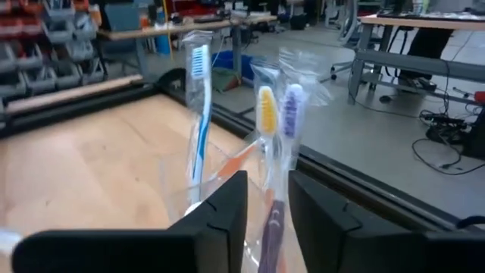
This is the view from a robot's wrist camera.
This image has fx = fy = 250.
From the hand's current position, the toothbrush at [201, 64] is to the left.
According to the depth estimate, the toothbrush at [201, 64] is 23 centimetres from the camera.
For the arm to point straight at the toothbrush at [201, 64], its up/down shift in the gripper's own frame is 4 centimetres up.
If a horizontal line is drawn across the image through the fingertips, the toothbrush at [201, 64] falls above it.
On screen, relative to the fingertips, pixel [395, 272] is lower.
